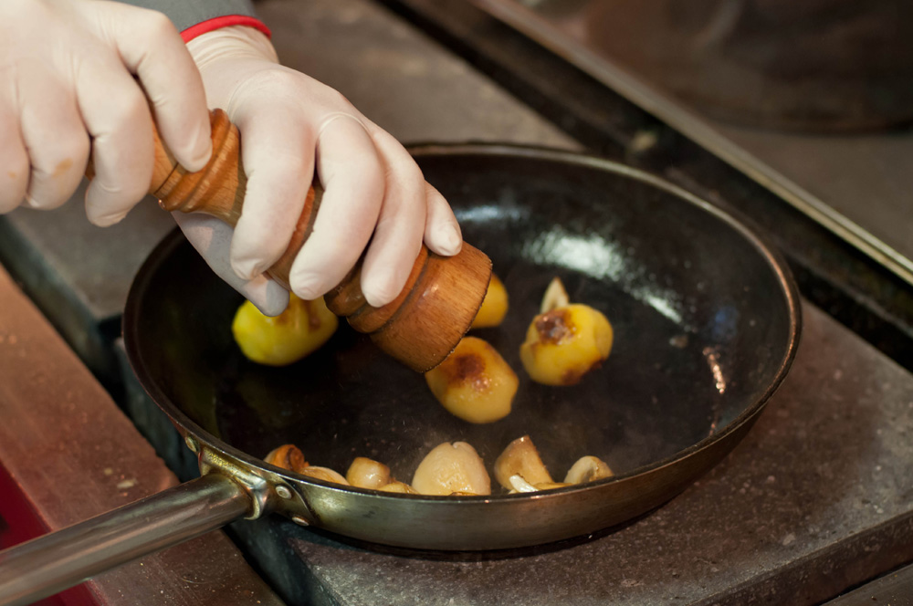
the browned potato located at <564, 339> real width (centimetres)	4
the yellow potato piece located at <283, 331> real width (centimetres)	3
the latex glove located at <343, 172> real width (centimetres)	8
